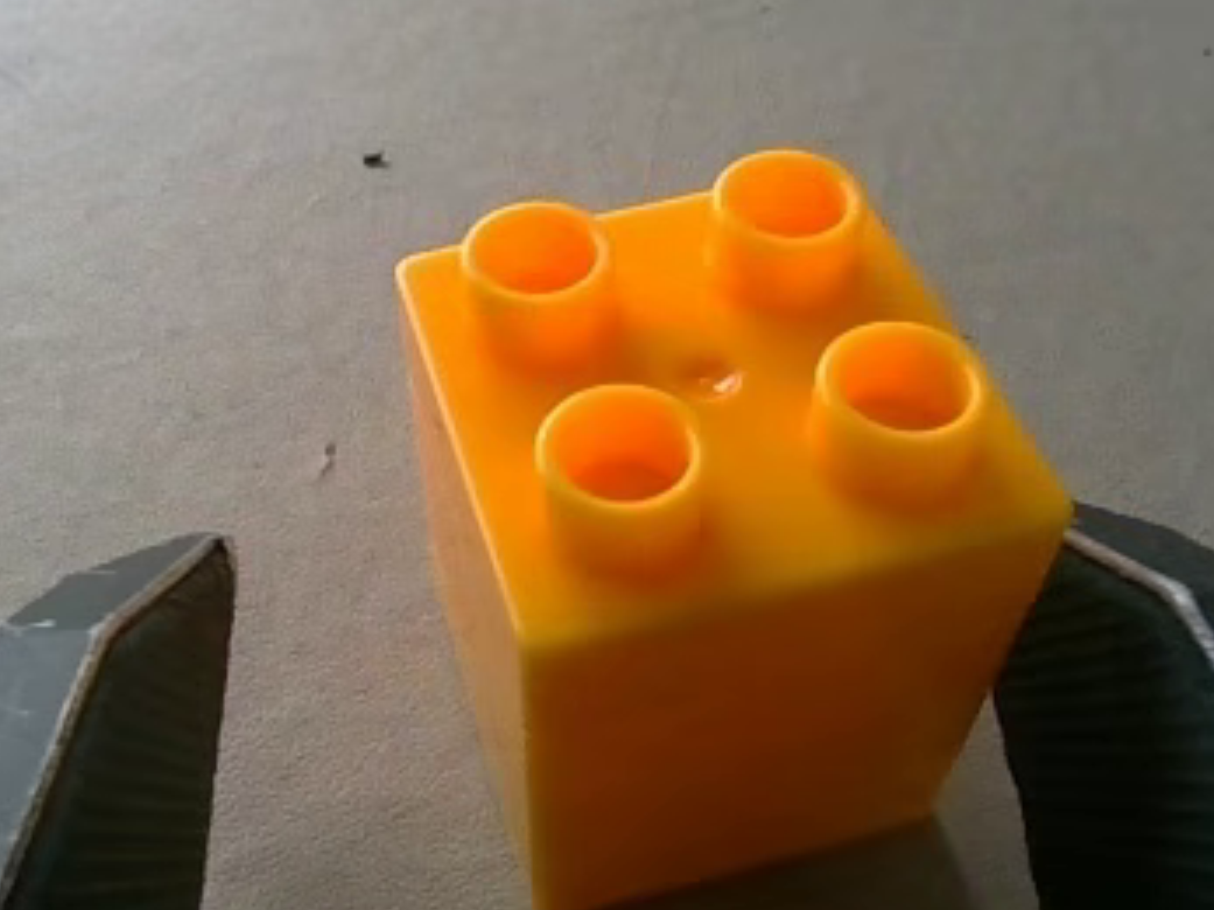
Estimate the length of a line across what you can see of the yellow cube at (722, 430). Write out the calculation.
Physical size ≈ 4.6 cm
Opposite edges: (660, 204), (835, 842)
Size in the image = √((835 − 660)² + (842 − 204)²) = 662 px
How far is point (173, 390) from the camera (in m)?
0.139
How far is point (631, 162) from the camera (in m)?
0.155
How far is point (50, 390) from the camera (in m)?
0.140
